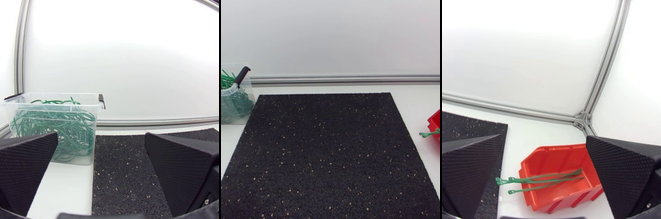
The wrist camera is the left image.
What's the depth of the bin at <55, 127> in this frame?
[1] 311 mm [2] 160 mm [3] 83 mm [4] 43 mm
1

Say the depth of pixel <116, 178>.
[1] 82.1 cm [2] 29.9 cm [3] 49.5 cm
2

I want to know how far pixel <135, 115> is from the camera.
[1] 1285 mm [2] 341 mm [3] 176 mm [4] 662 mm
4

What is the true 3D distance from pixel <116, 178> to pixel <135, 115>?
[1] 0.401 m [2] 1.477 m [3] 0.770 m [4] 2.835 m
1

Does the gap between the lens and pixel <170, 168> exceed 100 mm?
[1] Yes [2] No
2

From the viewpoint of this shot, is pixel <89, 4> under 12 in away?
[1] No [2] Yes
1

